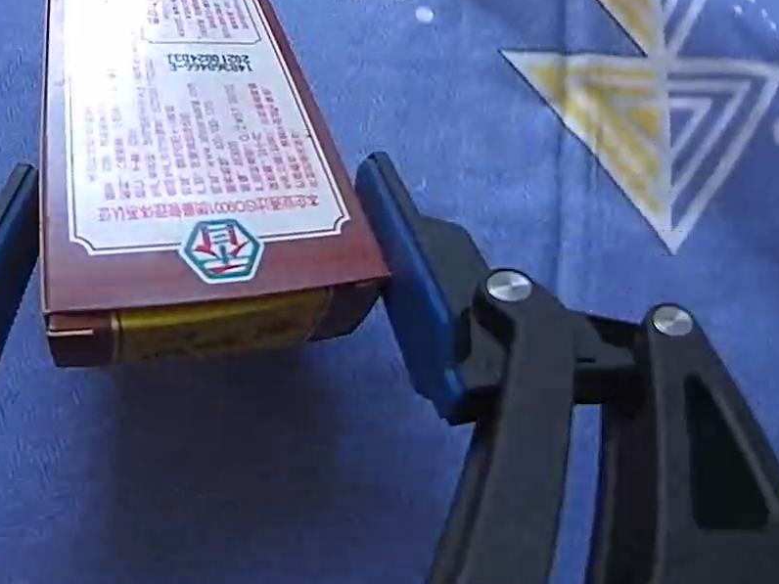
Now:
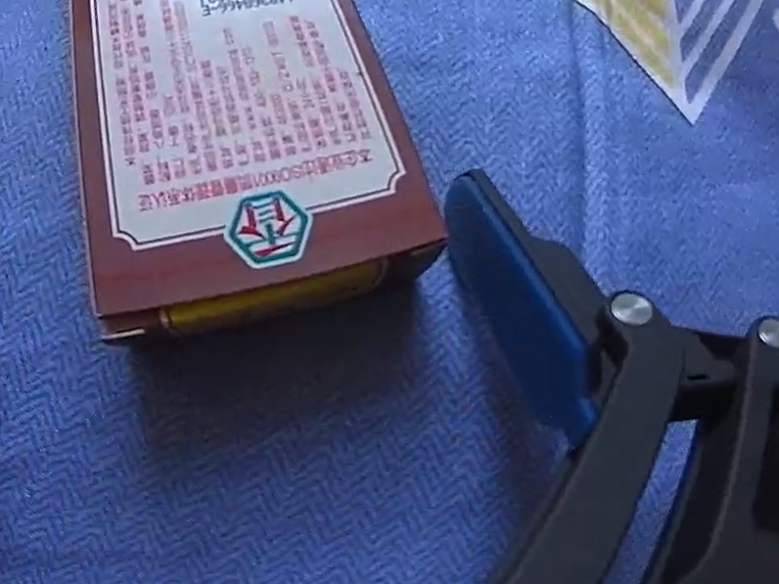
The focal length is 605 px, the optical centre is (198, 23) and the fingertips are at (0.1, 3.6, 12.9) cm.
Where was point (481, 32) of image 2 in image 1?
[465, 174]
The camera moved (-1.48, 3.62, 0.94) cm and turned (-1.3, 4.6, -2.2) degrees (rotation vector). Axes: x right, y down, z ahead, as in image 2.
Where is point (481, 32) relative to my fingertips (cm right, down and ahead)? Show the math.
In image 1: (465, 174)
Lens distortion: too large to triangulate
Depth by eye ≈ 13.9 cm
Right of the camera ≈ 7.1 cm
Down from the camera ≈ 0.2 cm
Offset = (right, down, depth) - fingertips = (7.1, 0.2, 13.9) - (0.1, 3.6, 12.9) = (7.0, -3.4, 1.0) cm
Between the fingers? no
